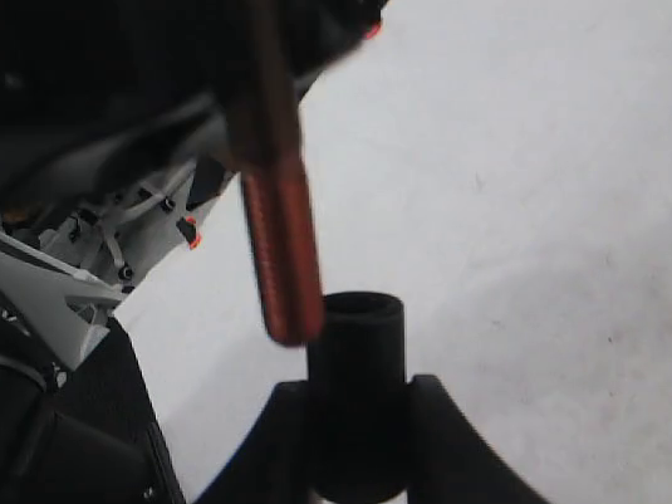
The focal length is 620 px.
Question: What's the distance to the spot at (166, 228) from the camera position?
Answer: About 281.1 cm.

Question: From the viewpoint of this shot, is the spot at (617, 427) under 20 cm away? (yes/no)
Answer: No.

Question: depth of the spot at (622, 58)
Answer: About 41.7 cm.

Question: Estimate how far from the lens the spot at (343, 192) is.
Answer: About 55.2 cm.

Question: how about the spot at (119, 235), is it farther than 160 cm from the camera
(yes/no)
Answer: Yes.

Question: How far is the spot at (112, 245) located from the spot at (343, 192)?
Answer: About 267.7 cm.

